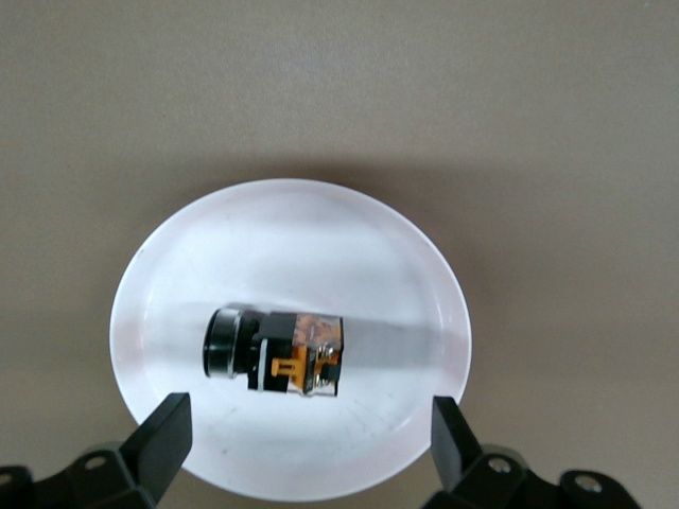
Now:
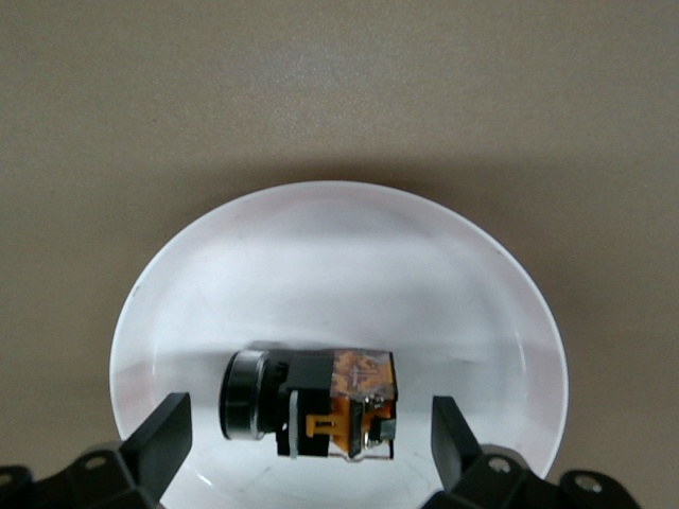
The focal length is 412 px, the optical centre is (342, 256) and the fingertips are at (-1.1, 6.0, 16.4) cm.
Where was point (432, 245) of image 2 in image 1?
[379, 236]
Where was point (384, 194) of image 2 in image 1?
[345, 193]
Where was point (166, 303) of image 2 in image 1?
[161, 267]
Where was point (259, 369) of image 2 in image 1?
[236, 324]
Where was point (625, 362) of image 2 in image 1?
[517, 336]
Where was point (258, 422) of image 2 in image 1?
[233, 364]
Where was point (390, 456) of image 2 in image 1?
[335, 394]
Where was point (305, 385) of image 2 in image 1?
[273, 335]
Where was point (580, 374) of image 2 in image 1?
[483, 343]
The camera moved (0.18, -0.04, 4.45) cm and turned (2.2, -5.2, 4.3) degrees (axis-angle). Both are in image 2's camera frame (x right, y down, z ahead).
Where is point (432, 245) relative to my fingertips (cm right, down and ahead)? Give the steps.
In image 1: (379, 236)
Lens distortion: small
With the camera's turn undone = (379, 236) rotated by (-2.2, 5.2, -4.3) degrees = (416, 248)
Disparity in x = 416 - 432 = -16 px
Pixels from centre = 416 - 342 = 74 px
Depth = (focal length * move right - pixels from centre * move ahead) / disparity = (412 * 0.18 - 74 * 4.45) / (-16) = (74.16 - 329.3) / (-16) = -255.14 / (-16) = 15.9 cm
Right of the camera = (x - centre x) * depth / focal length = (432 - 342) * 15.9 / 412 = 3.5 cm
Down from the camera = (y - centre y) * depth / focal length = (245 - 256) * 15.9 / 412 = -0.4 cm
Offset = (right, down, depth) - fingertips = (3.5, -0.4, 15.9) - (-1.1, 6.0, 16.4) = (4.6, -6.4, -0.5) cm
Between the fingers? no
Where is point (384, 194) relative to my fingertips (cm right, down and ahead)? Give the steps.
In image 1: (345, 193)
Lens distortion: small
With the camera's turn undone = (345, 193) rotated by (-2.2, 5.2, -4.3) degrees = (378, 207)
Disparity in y = 207 - 194 = 13 px
Pixels from centre = 207 - 256 = -49 px
Depth = (focal length * move down - pixels from centre * move ahead) / disparity = (412 * (-0.04) - (-49) * 4.45) / 13 = (-16.48 - (-218.05)) / 13 = 201.57 / 13 = 15.5 cm
Right of the camera = (x - centre x) * depth / focal length = (384 - 342) * 15.5 / 412 = 1.6 cm
Down from the camera = (y - centre y) * depth / focal length = (194 - 256) * 15.5 / 412 = -2.3 cm
Offset = (right, down, depth) - fingertips = (1.6, -2.3, 15.5) - (-1.1, 6.0, 16.4) = (2.7, -8.3, -0.9) cm
Between the fingers? no
